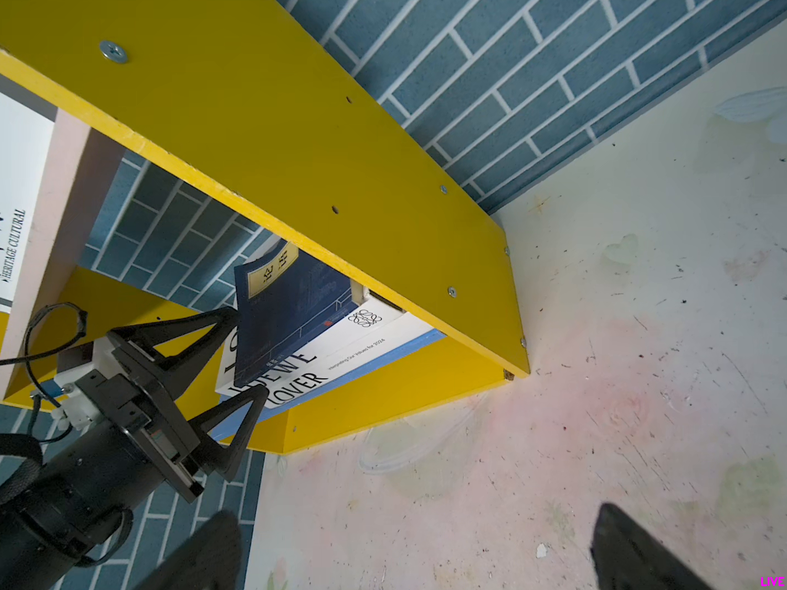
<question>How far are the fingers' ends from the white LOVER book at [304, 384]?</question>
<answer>The white LOVER book at [304, 384] is 0.354 metres away.</answer>
